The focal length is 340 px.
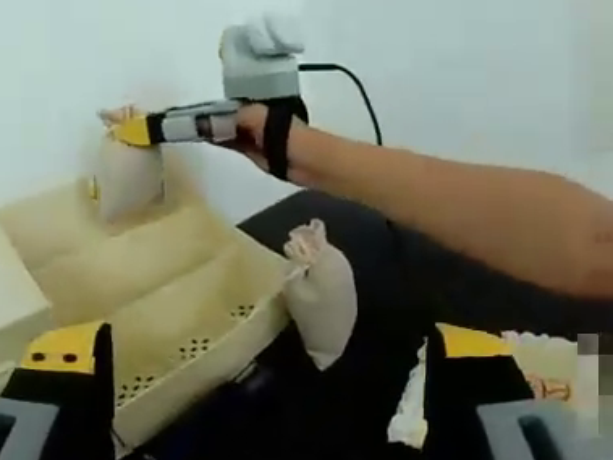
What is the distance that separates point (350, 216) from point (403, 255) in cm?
14.8

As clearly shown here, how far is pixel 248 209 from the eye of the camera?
584 mm

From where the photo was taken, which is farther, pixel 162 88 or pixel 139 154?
pixel 162 88

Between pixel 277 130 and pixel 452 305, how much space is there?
26.3 cm

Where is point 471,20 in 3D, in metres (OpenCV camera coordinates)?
(0.296, -0.335, 0.454)

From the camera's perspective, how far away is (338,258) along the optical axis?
0.287 m

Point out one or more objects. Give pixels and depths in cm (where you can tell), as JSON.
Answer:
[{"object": "dark table", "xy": [384, 272], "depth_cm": 41.9}, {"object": "black cable", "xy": [361, 88]}, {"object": "small beige pouch", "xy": [128, 178], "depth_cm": 28.2}]

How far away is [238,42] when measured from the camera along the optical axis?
22.9 cm

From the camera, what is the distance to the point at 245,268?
13.66 inches

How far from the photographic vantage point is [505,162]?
0.536 meters

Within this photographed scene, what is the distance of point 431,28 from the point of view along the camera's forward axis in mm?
495

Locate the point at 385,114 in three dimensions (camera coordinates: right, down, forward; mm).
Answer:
(153, -211, 609)

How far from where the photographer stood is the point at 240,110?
0.255m

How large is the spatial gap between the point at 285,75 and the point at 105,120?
0.573 feet

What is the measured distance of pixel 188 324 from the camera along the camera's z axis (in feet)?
0.999

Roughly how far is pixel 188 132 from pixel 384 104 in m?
0.450

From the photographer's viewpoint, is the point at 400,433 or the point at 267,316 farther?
the point at 267,316

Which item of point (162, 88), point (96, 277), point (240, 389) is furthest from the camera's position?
point (162, 88)
